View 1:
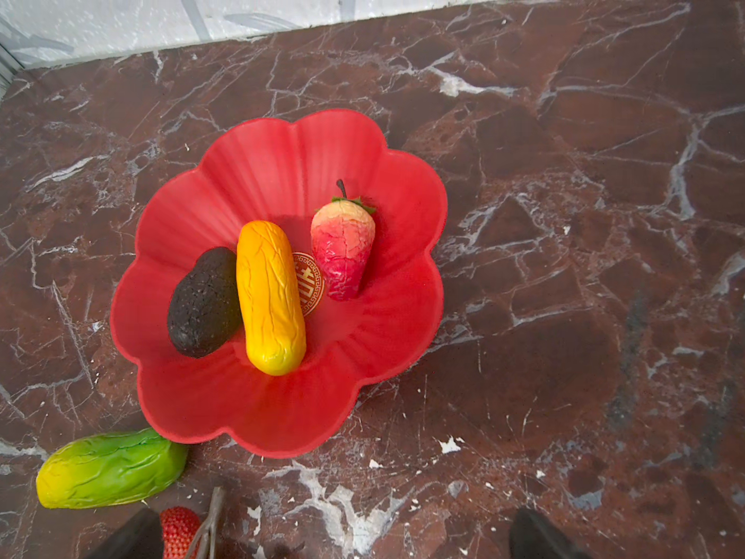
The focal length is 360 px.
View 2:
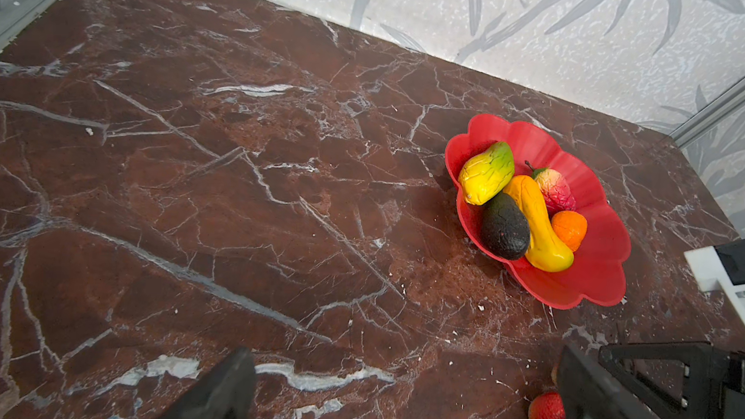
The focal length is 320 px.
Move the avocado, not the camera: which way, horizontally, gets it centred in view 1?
Right.
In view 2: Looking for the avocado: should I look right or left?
Right.
